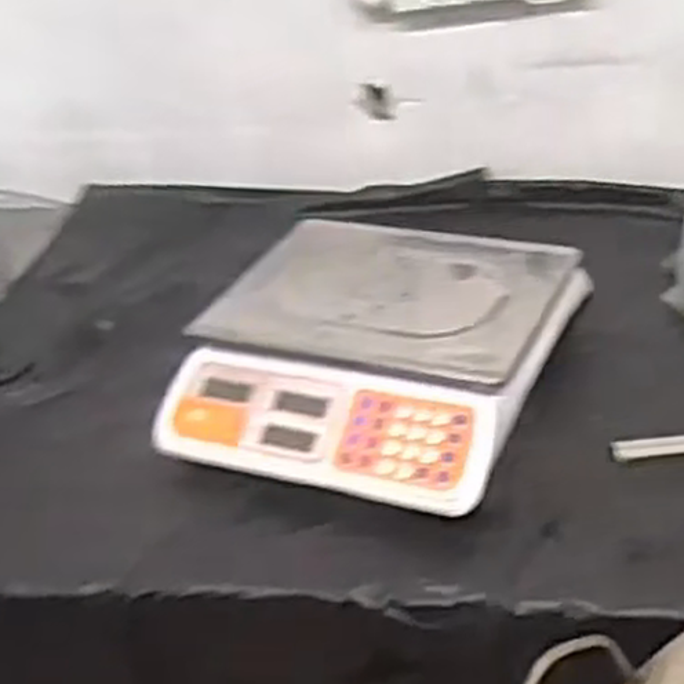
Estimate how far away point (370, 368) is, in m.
0.998
